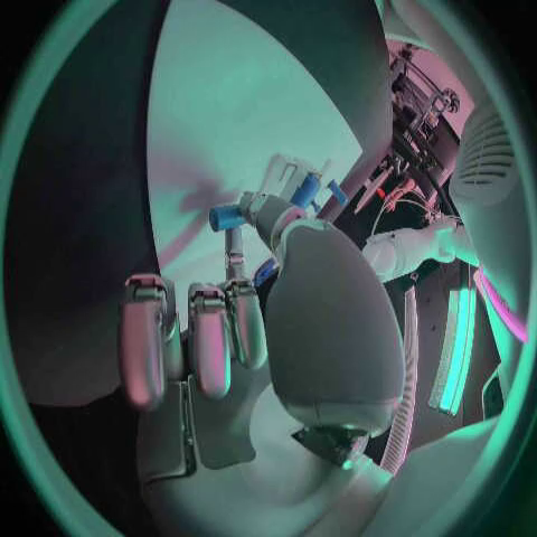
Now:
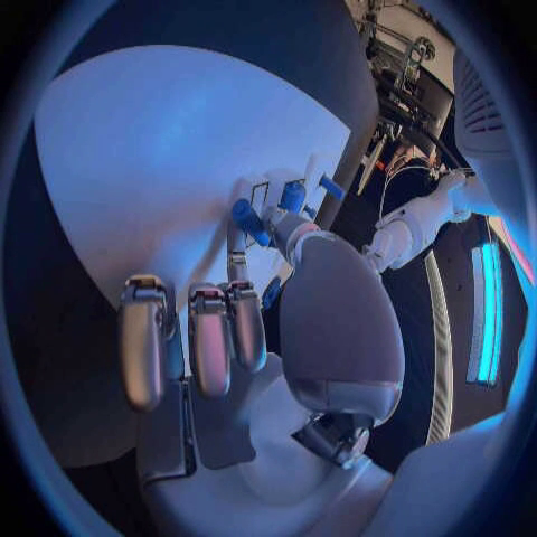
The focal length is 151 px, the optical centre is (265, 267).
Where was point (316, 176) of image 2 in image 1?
[328, 177]
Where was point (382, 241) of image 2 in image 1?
[370, 253]
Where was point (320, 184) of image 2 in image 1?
[329, 186]
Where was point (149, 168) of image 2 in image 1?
[226, 111]
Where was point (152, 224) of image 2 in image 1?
[210, 156]
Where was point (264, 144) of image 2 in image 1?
[300, 136]
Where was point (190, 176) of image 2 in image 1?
[248, 134]
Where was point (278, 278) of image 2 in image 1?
[272, 259]
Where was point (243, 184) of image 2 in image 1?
[278, 159]
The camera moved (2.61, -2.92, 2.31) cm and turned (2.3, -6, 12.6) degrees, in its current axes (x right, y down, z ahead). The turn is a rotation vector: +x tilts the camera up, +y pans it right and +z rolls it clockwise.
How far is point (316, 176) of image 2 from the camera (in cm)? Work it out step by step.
In image 1: (328, 177)
Lens distortion: too large to triangulate
Depth ≈ 21.2 cm
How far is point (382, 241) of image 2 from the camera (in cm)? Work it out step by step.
In image 1: (370, 253)
Lens distortion: too large to triangulate
Depth ≈ 30.1 cm
